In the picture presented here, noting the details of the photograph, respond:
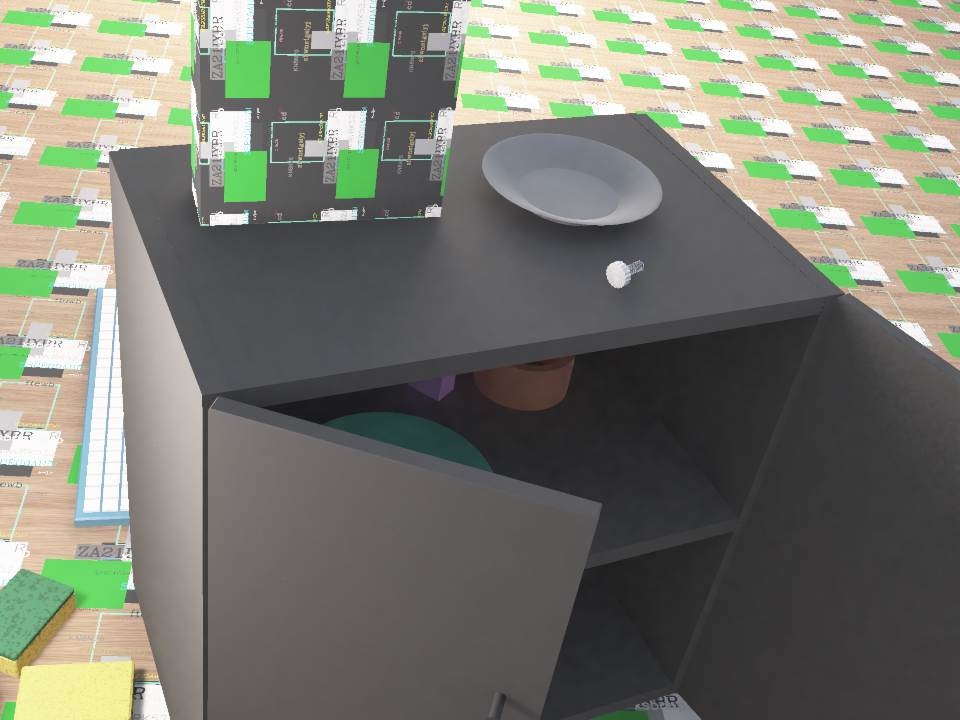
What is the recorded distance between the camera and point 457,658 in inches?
29.51

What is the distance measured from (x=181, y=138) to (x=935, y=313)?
127.5 centimetres

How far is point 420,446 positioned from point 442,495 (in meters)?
0.35

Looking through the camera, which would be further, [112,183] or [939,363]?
[112,183]

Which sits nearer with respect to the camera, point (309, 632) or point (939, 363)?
point (309, 632)

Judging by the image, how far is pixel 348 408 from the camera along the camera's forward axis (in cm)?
106.3

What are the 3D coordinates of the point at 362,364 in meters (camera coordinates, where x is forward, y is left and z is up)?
(0.729, 0.074, -0.003)

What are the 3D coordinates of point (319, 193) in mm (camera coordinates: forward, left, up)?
(839, 117, 121)

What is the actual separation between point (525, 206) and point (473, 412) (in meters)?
0.27

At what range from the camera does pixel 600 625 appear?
1.22 m

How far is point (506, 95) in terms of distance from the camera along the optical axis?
7.433 ft

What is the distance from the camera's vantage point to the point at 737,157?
2.20 m

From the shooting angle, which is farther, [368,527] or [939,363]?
[939,363]

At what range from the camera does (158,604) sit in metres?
1.02

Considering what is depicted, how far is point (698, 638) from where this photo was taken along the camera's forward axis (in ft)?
3.70

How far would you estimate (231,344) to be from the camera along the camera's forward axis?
0.73 m

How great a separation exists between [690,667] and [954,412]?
1.459 feet
